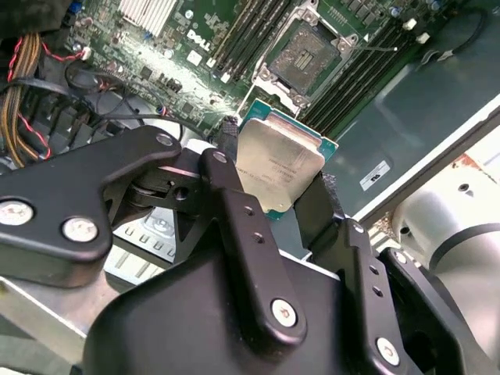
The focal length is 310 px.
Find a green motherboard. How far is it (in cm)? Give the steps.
Location: (212, 56)
Opposite edges: (98, 67), (401, 67)
Span in pixels = 401 - 98 = 303 px
Real span ≈ 33.1 cm
Distance = focal length × real span / span in pixels = 310 × 33.1 / 303 = 33.9 cm
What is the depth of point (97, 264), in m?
0.06
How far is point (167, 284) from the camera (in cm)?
6.4
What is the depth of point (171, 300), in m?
0.06
